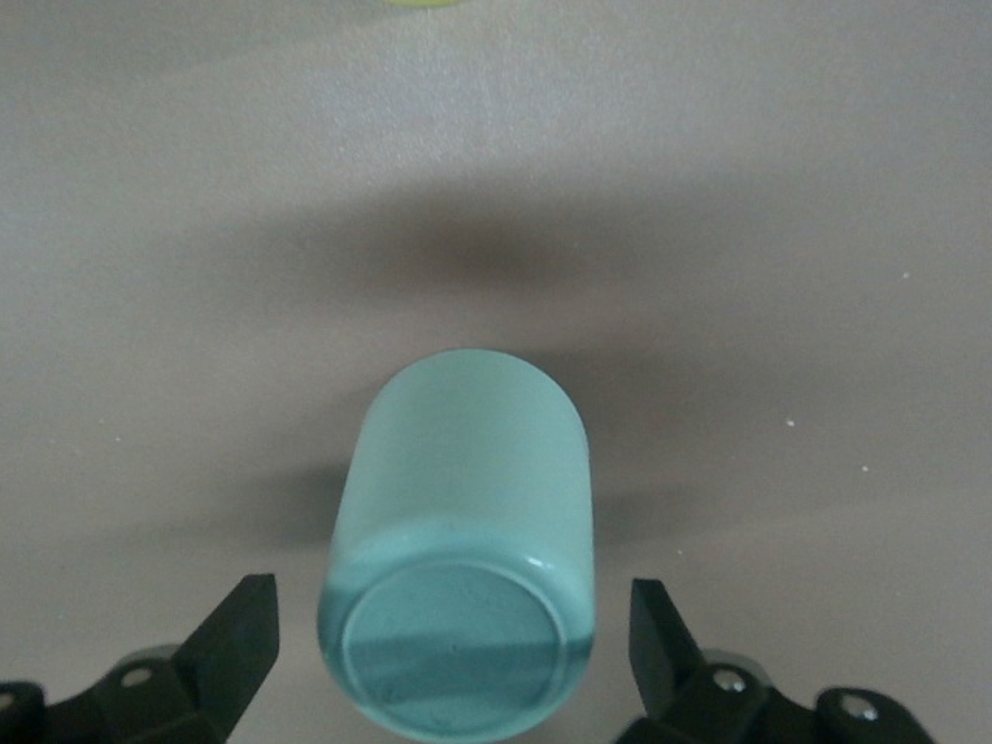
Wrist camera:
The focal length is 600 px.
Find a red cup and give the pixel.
No red cup in view, so I can't say.
Point to a pale green cup.
(461, 582)
